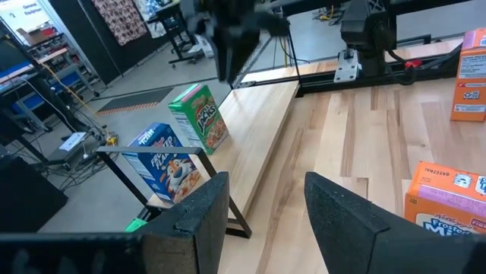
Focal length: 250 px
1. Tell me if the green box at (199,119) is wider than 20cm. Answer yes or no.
No.
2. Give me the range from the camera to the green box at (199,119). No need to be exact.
~46cm.
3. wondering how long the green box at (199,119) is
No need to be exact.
~13cm.
